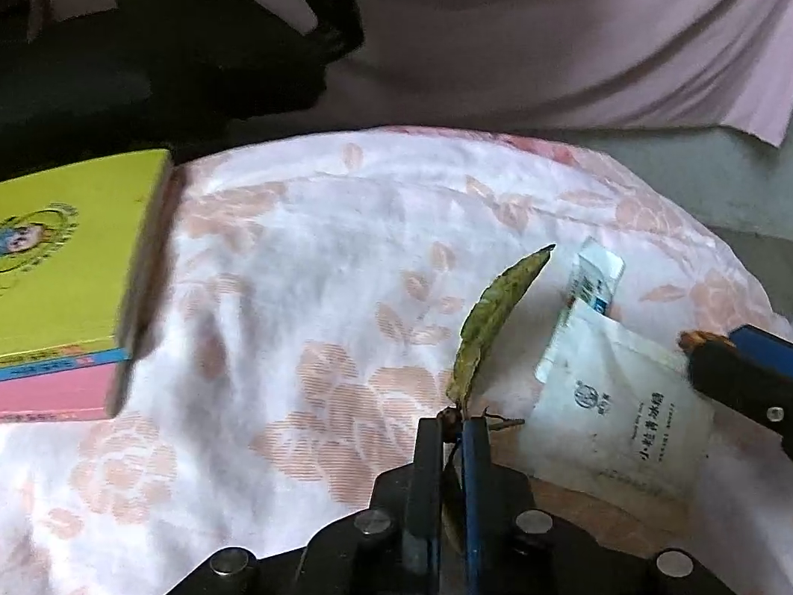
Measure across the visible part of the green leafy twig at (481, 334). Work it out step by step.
Actual span ≈ 4.9 cm
Edges: (447, 396), (526, 255)
Span in the image = √((526 - 447)² + (396 - 255)²) = 162 px
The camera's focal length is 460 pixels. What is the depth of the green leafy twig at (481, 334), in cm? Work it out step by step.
Depth = focal length · actual span / span in the image = 460 · 4.9 / 162 = 13.9 cm
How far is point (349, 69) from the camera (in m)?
0.774
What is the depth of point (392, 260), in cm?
16.9
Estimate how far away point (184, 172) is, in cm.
19.5
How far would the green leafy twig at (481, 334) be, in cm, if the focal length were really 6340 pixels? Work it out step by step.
Depth = focal length · actual span / span in the image = 6340 · 4.9 / 162 = 191.8 cm
